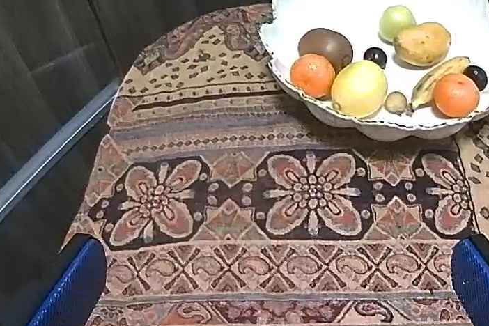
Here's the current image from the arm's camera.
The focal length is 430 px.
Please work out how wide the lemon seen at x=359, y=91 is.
approx. 5.4 centimeters

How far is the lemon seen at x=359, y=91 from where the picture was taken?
approx. 41.0 centimeters

